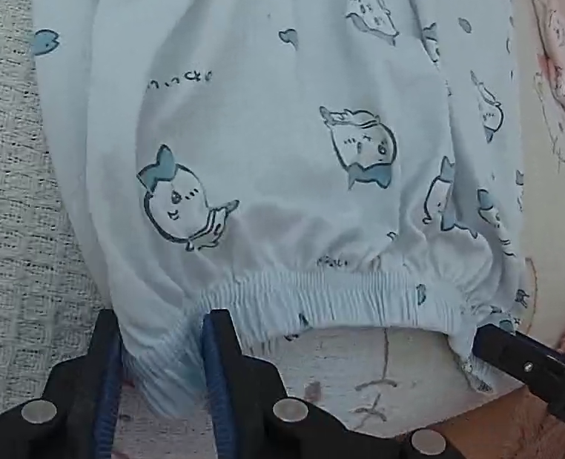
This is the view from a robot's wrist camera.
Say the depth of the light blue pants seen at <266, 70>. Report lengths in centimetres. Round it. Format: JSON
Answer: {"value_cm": 15}
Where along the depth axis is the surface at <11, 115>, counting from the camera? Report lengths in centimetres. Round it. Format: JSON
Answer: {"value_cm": 11}
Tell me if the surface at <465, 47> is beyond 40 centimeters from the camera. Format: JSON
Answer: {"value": false}
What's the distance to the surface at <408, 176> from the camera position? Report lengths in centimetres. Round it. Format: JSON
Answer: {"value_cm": 18}
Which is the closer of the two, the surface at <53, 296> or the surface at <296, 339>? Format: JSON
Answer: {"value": "surface at <53, 296>"}
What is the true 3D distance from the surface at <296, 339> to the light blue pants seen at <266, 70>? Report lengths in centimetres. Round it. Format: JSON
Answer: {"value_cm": 9}
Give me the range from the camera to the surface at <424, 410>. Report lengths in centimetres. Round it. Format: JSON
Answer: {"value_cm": 21}
